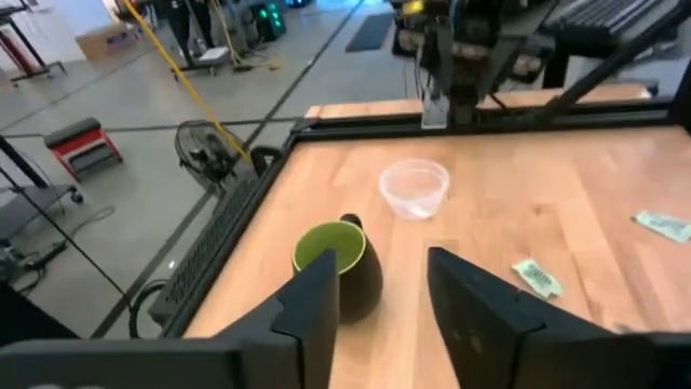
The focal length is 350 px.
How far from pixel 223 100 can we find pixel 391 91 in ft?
5.76

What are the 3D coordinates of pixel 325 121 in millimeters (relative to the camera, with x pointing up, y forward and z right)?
(179, 820, -54)

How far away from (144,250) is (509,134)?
2.01 meters

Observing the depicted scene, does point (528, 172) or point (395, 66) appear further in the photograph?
point (395, 66)

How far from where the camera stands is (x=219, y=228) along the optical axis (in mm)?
615

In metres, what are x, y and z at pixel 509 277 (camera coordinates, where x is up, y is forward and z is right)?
(-0.100, 0.435, 0.201)

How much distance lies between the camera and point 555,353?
0.05 metres

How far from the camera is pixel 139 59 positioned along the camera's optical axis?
5.45 metres

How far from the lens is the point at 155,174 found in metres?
2.62

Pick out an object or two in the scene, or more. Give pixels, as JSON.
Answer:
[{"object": "mug", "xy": [340, 265]}]

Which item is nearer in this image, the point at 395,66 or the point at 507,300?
the point at 507,300

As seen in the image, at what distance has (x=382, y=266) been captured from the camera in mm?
486

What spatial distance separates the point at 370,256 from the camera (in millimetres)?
385

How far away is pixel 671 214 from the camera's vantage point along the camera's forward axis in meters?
0.46

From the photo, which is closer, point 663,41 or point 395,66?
point 663,41

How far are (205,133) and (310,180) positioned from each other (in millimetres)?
1275

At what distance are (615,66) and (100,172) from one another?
130.30 inches

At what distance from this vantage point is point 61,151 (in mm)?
2670
